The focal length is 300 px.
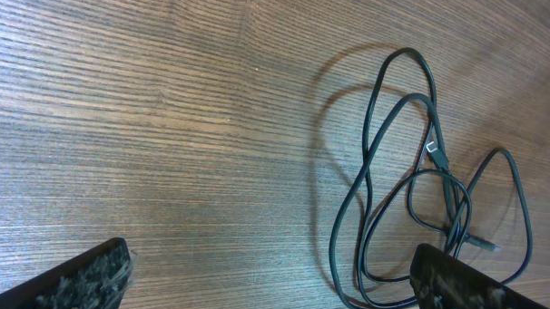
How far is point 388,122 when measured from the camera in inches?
8.29

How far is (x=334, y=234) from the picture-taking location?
0.700 feet

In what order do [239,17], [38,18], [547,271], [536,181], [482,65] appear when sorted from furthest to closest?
1. [547,271]
2. [536,181]
3. [482,65]
4. [239,17]
5. [38,18]

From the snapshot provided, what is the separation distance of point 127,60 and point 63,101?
34 millimetres

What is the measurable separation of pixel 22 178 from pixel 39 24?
70 mm

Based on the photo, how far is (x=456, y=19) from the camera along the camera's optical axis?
219mm

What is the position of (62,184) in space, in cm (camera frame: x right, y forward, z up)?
(-10.4, 14.2, -1.5)

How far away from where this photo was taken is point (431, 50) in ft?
0.711

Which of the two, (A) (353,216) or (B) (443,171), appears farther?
(B) (443,171)

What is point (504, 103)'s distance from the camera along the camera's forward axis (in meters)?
0.267

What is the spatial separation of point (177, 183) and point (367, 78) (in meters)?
0.140

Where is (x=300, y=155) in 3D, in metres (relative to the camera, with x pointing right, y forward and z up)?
(0.017, 0.193, -0.001)

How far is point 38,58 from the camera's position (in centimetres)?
12.7

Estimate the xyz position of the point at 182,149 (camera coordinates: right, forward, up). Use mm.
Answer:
(-51, 162, 3)

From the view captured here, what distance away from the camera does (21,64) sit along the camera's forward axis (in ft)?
0.411

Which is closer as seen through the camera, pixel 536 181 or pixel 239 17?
pixel 239 17

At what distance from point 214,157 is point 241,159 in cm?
1.7

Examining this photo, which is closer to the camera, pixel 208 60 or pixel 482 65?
pixel 208 60

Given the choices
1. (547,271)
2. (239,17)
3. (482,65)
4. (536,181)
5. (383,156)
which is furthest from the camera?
(547,271)

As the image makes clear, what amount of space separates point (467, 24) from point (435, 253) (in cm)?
21.7

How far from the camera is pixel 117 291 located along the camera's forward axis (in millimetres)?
88

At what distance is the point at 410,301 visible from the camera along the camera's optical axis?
279 mm

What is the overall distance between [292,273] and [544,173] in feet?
1.041
